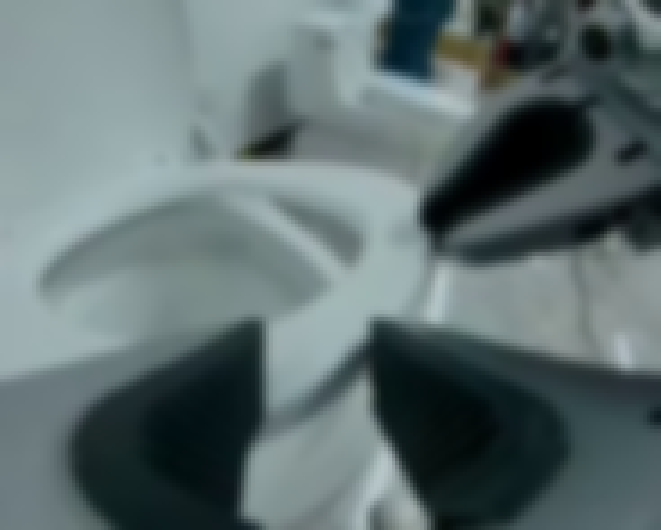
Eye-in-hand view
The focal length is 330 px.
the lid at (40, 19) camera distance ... 8.7 inches
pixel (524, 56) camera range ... 132.8 inches
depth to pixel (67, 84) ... 11.3 inches
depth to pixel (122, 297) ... 16.4 inches
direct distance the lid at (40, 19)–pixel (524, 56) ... 191.7 inches
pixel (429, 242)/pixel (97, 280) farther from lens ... Pixel (97, 280)
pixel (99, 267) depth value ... 15.2 inches
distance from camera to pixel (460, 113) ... 36.2 inches
